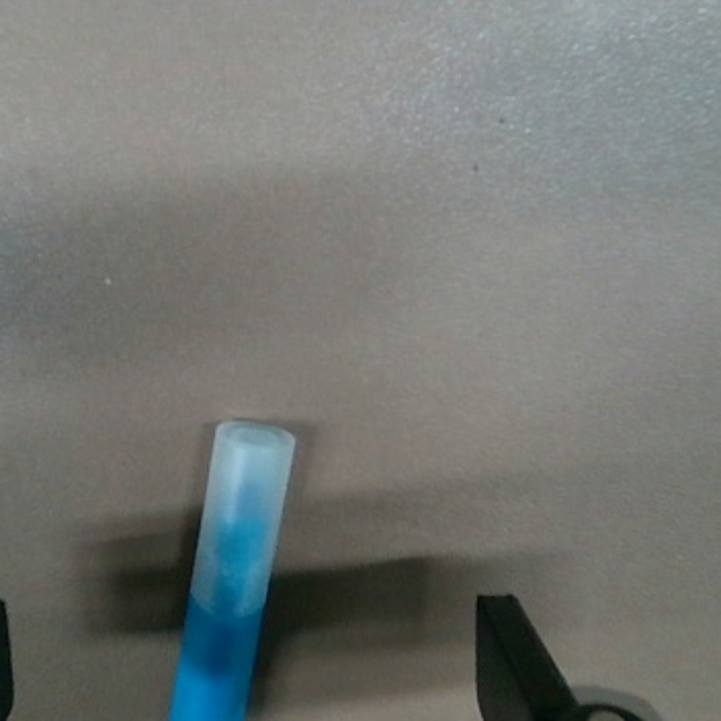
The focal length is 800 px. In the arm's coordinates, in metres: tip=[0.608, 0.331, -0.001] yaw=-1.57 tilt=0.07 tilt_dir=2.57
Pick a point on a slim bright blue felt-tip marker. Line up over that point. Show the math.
Slim bright blue felt-tip marker: at (224, 629)
Going straight down, the gripper lands at: (243, 611)
Offset right in the picture ≈ -0.003 m
Offset up in the picture ≈ 0.004 m
Picture right, in the arm's axes = (cos(yaw), sin(yaw)) = (cos(-1.57), sin(-1.57)) = (0.001, -1.000)
Picture up, in the arm's axes = (-sin(yaw), cos(yaw)) = (1.000, 0.001)
Move = offset right × picture right + offset up × picture up = -0.003 × (0.001, -1.000) + 0.004 × (1.000, 0.001) = (0.004, 0.003) m
Goal = tip + move = (0.608, 0.331) + (0.004, 0.003) = (0.612, 0.334) m
Length of the move = √(0.004² + 0.003²) = 0.005 m
Lined up to begin with (within 0.02 m)? 0.005 < 0.02, so yes
